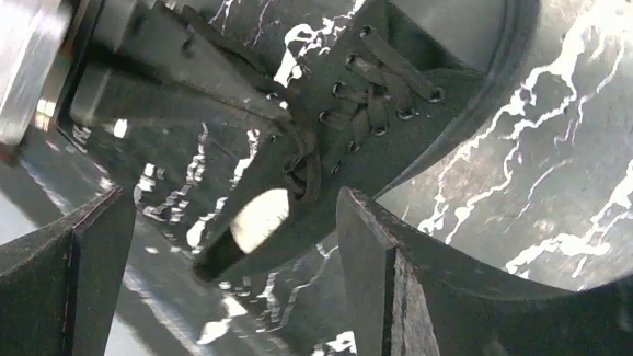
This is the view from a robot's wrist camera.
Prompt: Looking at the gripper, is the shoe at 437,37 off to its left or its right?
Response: Right.

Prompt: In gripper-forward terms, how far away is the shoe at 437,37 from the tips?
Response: 9.8 cm.

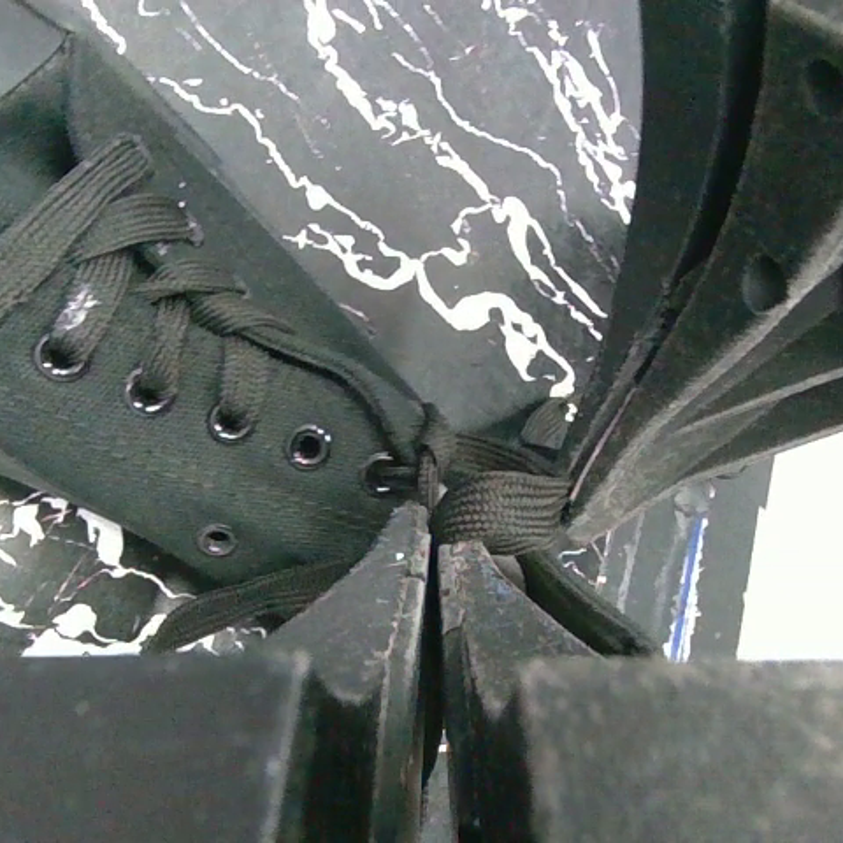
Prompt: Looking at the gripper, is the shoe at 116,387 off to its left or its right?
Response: Left.

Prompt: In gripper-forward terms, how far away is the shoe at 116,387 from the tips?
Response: 1.4 cm.

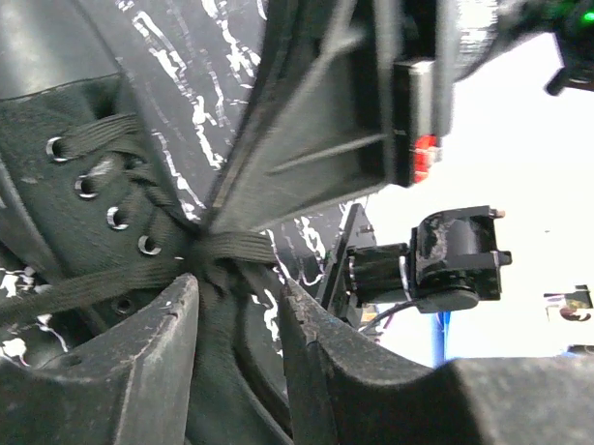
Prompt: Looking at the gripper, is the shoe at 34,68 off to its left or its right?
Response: Left.

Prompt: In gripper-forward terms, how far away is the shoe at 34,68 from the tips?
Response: 5.1 cm.

